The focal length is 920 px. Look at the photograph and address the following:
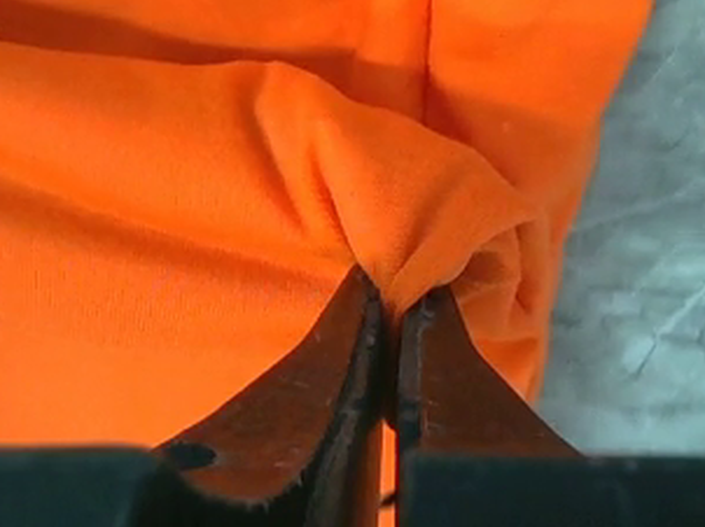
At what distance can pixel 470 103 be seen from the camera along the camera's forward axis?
164 mm

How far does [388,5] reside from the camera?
0.164m

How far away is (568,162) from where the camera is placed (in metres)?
0.169

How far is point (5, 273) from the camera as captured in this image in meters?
0.156

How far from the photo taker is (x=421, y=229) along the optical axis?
133 millimetres

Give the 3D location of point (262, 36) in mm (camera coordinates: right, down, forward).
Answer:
(-17, -44, 177)

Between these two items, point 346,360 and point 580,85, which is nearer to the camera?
point 346,360

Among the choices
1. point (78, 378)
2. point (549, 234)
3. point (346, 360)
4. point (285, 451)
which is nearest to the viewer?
point (285, 451)

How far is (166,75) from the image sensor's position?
15.3 cm

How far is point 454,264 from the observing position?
0.133m

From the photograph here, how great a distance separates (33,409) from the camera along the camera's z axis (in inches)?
8.55

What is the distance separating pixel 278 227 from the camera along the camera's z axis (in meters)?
0.145

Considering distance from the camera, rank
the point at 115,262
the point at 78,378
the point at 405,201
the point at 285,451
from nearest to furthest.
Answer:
the point at 285,451, the point at 405,201, the point at 115,262, the point at 78,378

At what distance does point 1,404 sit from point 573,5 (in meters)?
0.154

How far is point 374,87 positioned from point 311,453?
10.6cm

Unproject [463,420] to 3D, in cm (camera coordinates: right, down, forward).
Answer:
(1.0, 1.4, 8.6)

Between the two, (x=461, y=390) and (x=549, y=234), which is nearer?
(x=461, y=390)

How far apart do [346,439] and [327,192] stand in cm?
6.3

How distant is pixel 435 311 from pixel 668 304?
0.334 ft

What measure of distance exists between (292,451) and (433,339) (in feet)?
0.111

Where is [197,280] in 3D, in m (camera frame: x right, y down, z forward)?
(-0.025, 0.003, 0.152)

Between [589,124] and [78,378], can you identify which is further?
[78,378]

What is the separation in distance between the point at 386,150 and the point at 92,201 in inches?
1.97
